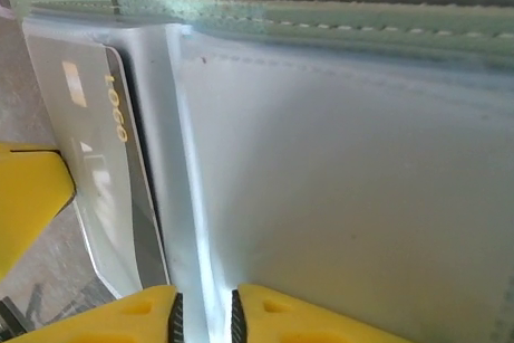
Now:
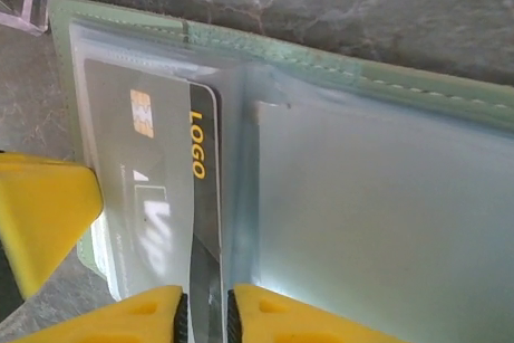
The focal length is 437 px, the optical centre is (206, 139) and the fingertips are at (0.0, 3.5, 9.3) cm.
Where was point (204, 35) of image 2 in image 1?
[131, 3]
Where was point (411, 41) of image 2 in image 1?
out of view
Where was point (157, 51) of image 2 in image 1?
[86, 23]
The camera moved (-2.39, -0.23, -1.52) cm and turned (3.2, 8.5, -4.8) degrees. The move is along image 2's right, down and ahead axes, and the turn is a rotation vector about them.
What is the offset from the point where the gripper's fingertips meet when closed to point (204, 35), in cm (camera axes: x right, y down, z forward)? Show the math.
Same point in image 1: (131, 3)
Lens distortion: small
With the camera's turn undone = (131, 3) rotated by (-3.2, -8.5, 4.8) degrees = (75, 16)
Disparity in x = 75 - 204 = -129 px
Pixels from centre = 75 - 206 = -131 px
Depth = (focal length * move right - pixels from centre * move ahead) / disparity = (437 * (-2.39) - (-131) * (-1.52)) / (-129) = (-1044.43 - 199.12) / (-129) = -1243.55 / (-129) = 9.6 cm
Right of the camera = (x - centre x) * depth / focal length = (204 - 206) * 9.6 / 437 = 0.0 cm
Down from the camera = (y - centre y) * depth / focal length = (35 - 139) * 9.6 / 437 = -2.3 cm
Offset = (right, down, depth) - fingertips = (0.0, -2.3, 9.6) - (0.0, 3.5, 9.3) = (0.0, -5.8, 0.3) cm
Would the fingertips close on that exact spot? no
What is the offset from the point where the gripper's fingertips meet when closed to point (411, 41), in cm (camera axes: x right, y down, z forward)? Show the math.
Same point in image 1: out of view, so can't triangulate
Estimated depth ~ 7.7 cm
Right of the camera = (x - centre x) * depth / focal length = (411 - 206) * 7.7 / 437 = 3.6 cm
Down from the camera = (y - centre y) * depth / focal length = (41 - 139) * 7.7 / 437 = -1.7 cm
Offset = (right, down, depth) - fingertips = (3.6, -1.7, 7.7) - (0.0, 3.5, 9.3) = (3.6, -5.2, -1.6) cm
Would the fingertips close on that exact spot? no
